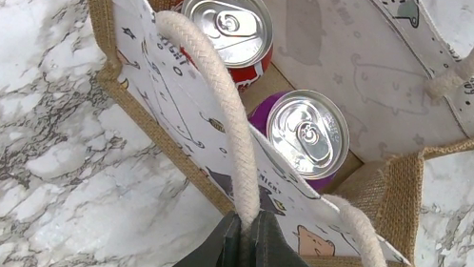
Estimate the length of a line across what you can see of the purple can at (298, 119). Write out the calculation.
Actual size ≈ 5.7 cm
Endpoints: (274, 94), (341, 164)
Size in the image = √((341 - 274)² + (164 - 94)²) = 97 px
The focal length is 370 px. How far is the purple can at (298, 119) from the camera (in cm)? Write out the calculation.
Distance = focal length · actual size / size in the image = 370 · 5.7 / 97 = 21.7 cm
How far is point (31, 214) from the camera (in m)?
0.261
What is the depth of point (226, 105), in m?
0.136
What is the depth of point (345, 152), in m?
0.225
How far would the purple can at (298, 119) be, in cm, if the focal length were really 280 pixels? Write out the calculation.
Distance = focal length · actual size / size in the image = 280 · 5.7 / 97 = 16.5 cm
